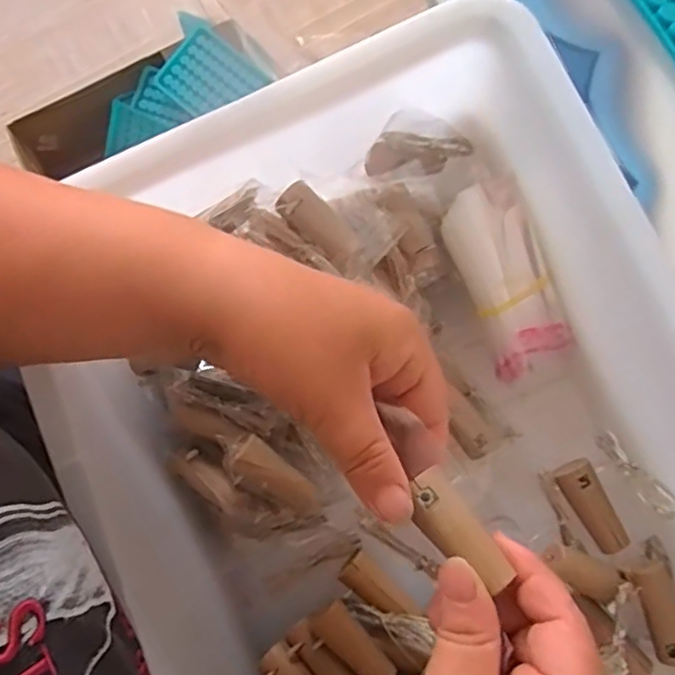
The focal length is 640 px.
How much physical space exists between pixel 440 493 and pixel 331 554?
152 mm

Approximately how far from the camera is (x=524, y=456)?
0.422 meters

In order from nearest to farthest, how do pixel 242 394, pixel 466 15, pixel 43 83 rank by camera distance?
1. pixel 466 15
2. pixel 242 394
3. pixel 43 83

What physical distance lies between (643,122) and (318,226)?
0.628ft

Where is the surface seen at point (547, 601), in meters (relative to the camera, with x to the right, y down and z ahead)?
(0.075, 0.095, 0.237)

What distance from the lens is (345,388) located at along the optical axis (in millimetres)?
236

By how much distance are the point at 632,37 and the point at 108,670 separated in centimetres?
40.7

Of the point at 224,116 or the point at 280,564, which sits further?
the point at 280,564

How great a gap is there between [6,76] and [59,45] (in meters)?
0.090

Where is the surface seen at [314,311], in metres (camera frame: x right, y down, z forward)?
(-0.009, -0.010, 0.238)

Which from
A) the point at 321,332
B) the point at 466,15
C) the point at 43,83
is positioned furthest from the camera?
the point at 43,83

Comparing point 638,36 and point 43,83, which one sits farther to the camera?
point 43,83

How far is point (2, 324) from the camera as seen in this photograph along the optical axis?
9.57 inches

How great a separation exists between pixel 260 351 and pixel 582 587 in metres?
0.234

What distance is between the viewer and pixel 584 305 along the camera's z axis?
36.0 cm

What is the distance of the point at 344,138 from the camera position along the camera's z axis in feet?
1.111

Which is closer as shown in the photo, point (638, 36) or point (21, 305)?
point (21, 305)

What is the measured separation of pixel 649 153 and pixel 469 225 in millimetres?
108

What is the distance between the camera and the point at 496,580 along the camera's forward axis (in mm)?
241

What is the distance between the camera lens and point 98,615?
23.6cm

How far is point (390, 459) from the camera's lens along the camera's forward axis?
0.804 feet

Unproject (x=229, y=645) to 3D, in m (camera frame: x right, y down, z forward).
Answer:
(-0.063, 0.179, 0.372)

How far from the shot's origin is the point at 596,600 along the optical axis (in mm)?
355
